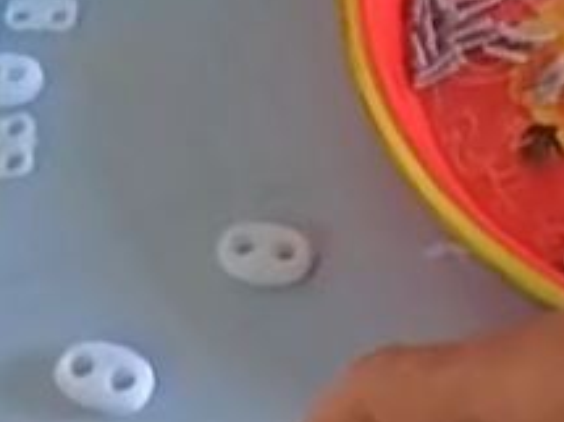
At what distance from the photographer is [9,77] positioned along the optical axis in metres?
0.39

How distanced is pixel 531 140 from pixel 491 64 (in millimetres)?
24

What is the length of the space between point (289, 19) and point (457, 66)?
47mm

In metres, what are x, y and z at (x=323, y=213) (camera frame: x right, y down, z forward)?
(0.010, 0.001, 0.364)

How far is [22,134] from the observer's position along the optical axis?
380 millimetres

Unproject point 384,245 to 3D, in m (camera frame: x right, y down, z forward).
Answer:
(0.024, 0.008, 0.357)

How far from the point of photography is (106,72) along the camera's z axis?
0.39 meters

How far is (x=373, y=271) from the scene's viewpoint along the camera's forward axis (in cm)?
35.4

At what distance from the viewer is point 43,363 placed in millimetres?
347

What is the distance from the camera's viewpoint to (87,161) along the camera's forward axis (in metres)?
0.38

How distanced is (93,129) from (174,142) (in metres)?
0.02

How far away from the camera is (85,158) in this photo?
376 millimetres

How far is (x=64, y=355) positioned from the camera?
0.34 m

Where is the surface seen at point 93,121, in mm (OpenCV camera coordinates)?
(-47, -22, 381)

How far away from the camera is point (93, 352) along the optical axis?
1.125 feet
